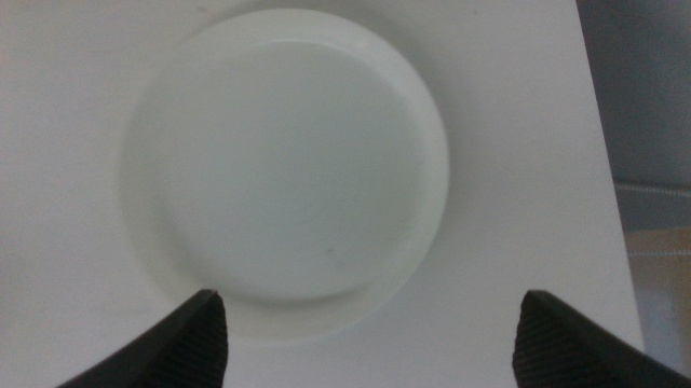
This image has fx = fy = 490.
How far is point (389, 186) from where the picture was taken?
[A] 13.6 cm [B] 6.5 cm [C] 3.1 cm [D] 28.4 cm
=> [D] 28.4 cm
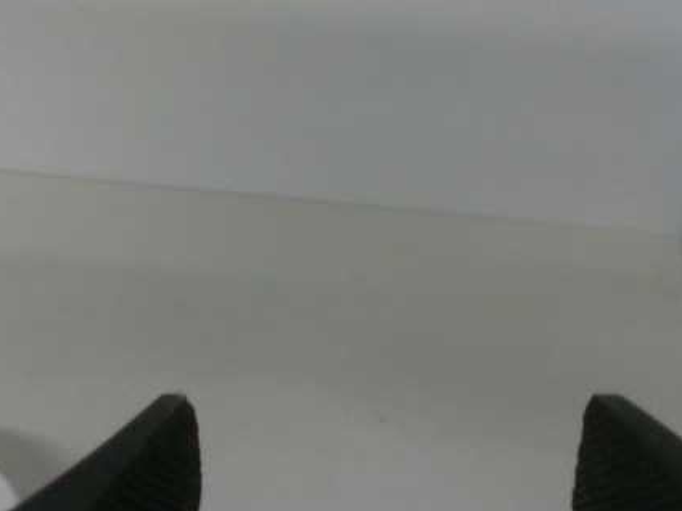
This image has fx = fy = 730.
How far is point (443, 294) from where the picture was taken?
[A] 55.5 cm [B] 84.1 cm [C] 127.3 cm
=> [A] 55.5 cm
